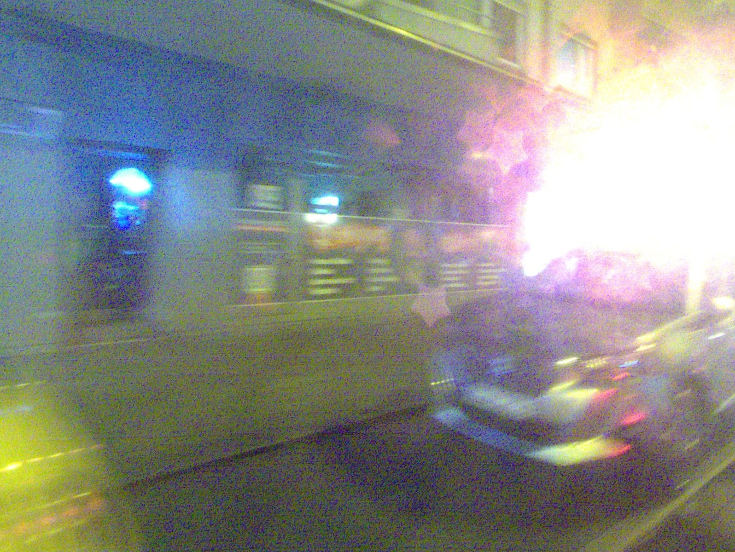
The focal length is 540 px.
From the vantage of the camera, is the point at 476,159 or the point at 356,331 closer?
the point at 356,331

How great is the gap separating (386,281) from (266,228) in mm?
2404

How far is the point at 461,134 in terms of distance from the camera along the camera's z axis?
10059 mm

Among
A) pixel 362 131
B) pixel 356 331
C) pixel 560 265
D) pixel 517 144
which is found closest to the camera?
pixel 560 265

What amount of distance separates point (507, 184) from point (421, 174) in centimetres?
223

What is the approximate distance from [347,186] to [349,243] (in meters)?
7.33

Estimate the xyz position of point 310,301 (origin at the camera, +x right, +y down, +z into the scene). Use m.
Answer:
(-0.83, 0.36, 8.02)

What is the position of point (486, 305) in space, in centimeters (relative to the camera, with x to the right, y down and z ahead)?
(89, 21, 411)

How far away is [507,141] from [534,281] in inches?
265

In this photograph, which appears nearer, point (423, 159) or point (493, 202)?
point (423, 159)

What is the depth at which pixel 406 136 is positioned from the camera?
29.8 ft

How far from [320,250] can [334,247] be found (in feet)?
0.86

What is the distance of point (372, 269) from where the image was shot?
8.81 metres

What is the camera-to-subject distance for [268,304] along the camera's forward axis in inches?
298

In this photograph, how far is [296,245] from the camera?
7803 millimetres

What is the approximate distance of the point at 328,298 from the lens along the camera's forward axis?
826 centimetres

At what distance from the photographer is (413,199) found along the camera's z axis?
1095cm

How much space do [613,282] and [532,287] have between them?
3.10 ft

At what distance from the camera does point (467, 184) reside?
12172 millimetres

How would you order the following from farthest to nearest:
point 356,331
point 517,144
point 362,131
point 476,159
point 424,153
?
point 517,144 → point 476,159 → point 424,153 → point 362,131 → point 356,331

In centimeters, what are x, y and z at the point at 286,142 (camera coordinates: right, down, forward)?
(-115, -181, 758)

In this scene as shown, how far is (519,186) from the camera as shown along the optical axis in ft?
36.6

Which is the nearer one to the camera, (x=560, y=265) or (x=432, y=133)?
(x=560, y=265)
